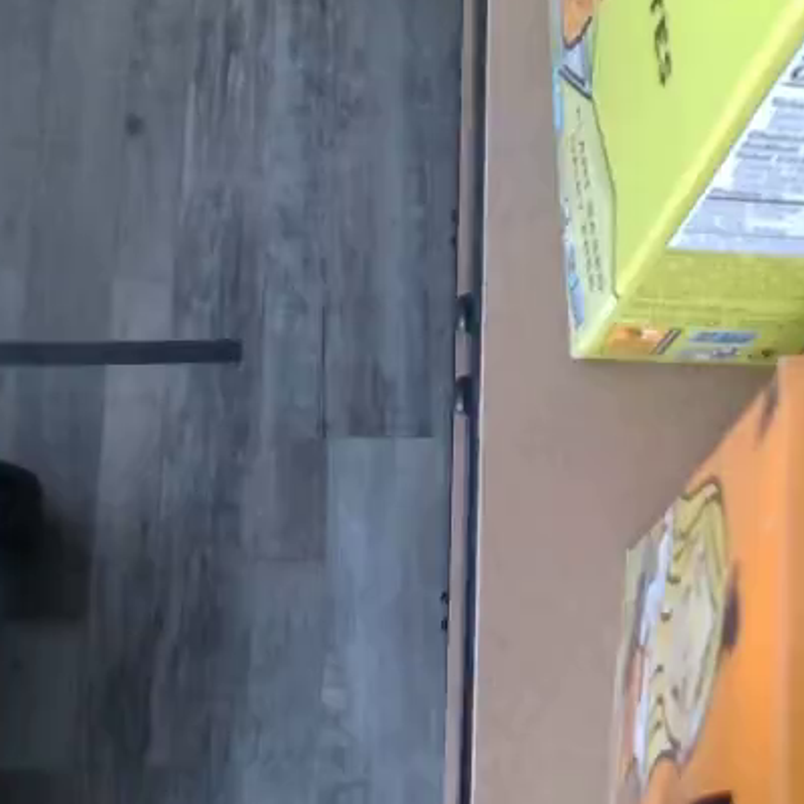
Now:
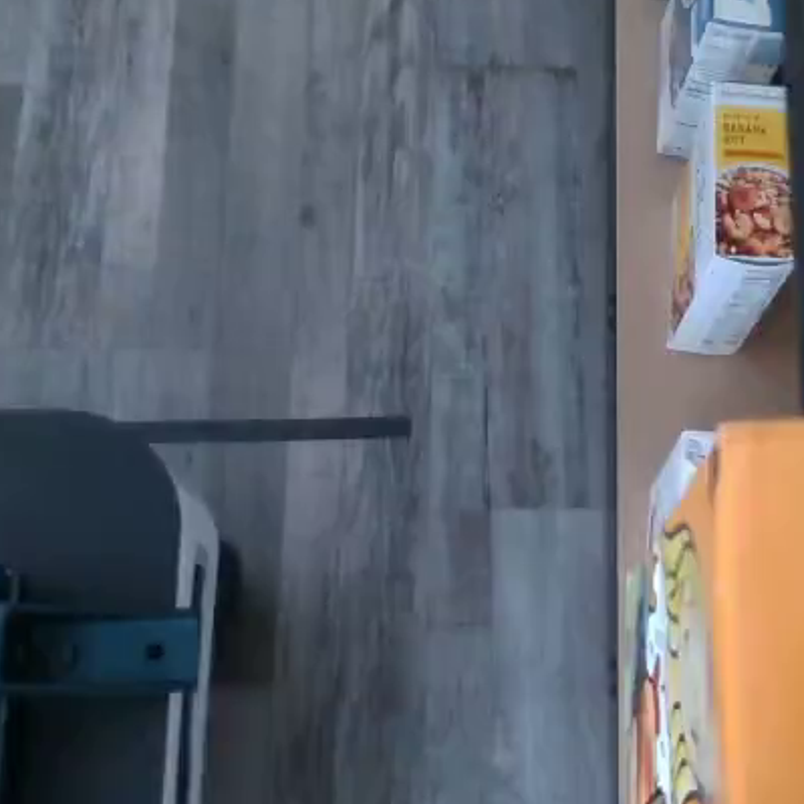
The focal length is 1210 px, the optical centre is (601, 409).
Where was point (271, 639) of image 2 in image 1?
[85, 573]
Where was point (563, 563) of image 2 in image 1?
[401, 494]
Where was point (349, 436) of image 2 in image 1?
[174, 360]
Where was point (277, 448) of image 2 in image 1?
[95, 372]
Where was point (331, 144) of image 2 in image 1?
[161, 49]
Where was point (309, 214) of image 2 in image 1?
[136, 124]
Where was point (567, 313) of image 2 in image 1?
[412, 233]
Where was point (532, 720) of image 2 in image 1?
[365, 656]
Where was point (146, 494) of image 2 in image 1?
out of view
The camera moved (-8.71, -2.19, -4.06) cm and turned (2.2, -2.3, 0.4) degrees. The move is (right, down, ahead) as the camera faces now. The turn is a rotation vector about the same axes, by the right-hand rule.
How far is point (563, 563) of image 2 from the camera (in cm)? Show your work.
Same point in image 1: (401, 494)
Lens distortion: small
Without the rotation = (401, 494) rotated by (-2.2, 2.3, -0.4) degrees = (451, 541)
Shift in x = 451 - 563 = -112 px
Pixels from centre = 451 - 601 = -150 px
Depth = (focal length * move right - pixels from centre * move ahead) / shift = (1210 * (-8.71) - (-150) * (-4.06)) / (-112) = (-10539.1 - 609) / (-112) = -11148.1 / (-112) = 99.5 cm
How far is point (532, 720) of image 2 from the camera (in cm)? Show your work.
Same point in image 1: (365, 656)
Lens distortion: small
Without the rotation = (365, 656) rotated by (-2.2, 2.3, -0.4) degrees = (415, 704)
Shift in x = 415 - 532 = -117 px
Pixels from centre = 415 - 601 = -186 px
Depth = (focal length * move right - pixels from centre * move ahead) / shift = (1210 * (-8.71) - (-186) * (-4.06)) / (-117) = (-10539.1 - 755.16) / (-117) = -11294.26 / (-117) = 96.5 cm
